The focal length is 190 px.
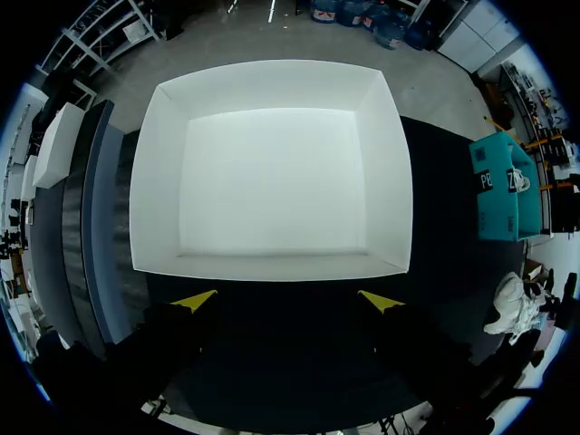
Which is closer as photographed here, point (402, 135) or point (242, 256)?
point (402, 135)

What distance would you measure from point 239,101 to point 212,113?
7.2 cm

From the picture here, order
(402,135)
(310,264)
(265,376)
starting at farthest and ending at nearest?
(265,376) → (310,264) → (402,135)

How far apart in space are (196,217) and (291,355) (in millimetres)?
354

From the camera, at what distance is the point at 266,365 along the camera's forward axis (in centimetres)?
34.3

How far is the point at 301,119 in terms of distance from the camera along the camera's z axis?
346 millimetres

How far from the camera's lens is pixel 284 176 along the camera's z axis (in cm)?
34.7

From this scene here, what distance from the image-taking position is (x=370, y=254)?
0.329 m

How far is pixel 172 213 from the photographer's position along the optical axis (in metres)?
0.318

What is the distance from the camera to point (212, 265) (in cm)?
26.6

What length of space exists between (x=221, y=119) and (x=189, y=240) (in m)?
0.260

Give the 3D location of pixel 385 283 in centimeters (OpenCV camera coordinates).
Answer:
(20.2, 12.7, 34.8)

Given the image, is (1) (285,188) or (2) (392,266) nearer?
(2) (392,266)

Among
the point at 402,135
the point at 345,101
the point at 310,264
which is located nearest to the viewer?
the point at 402,135

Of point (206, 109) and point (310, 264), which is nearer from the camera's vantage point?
point (310, 264)

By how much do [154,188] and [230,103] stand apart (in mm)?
219

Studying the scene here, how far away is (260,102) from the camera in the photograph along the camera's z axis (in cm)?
32.5

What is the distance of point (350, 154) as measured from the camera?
34.8cm

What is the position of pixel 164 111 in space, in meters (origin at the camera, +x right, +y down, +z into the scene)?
(-0.224, -0.201, 0.249)

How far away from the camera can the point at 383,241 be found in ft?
0.911

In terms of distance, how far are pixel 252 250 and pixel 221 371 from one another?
326mm

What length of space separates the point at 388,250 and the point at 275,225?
199 mm

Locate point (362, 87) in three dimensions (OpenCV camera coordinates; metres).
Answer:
(0.132, -0.242, 0.263)
